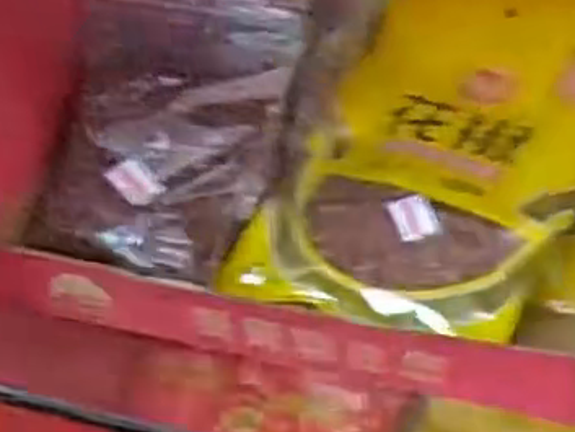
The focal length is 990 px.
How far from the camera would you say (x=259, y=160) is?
49.0cm

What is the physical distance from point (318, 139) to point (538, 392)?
0.17 metres

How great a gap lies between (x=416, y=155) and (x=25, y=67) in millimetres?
190

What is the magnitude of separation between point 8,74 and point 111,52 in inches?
2.11

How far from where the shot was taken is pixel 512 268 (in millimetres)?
442

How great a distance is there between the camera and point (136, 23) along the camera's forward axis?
48.8cm

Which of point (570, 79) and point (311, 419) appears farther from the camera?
point (311, 419)

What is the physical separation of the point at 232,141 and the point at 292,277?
7.1 centimetres

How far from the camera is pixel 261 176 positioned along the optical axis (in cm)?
49.2

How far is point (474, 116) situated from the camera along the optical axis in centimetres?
49.6

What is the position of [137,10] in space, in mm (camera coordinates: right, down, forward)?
(-74, -101, 491)

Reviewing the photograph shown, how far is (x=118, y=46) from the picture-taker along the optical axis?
0.48m

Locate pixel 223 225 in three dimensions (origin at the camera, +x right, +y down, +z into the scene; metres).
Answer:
(-0.031, 0.005, 0.484)

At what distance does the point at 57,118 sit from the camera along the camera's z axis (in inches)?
18.66

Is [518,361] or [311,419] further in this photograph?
[311,419]

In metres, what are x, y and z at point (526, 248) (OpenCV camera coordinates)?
(0.107, 0.015, 0.449)

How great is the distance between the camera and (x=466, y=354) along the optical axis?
1.337 feet

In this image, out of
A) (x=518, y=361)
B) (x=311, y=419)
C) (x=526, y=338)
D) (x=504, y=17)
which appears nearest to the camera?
(x=518, y=361)

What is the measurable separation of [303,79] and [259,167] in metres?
0.05

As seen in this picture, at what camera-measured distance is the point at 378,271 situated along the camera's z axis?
0.67 m

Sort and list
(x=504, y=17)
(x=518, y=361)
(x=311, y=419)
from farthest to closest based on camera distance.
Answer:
(x=311, y=419) > (x=504, y=17) > (x=518, y=361)

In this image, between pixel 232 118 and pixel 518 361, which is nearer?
pixel 518 361

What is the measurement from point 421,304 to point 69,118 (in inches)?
7.42
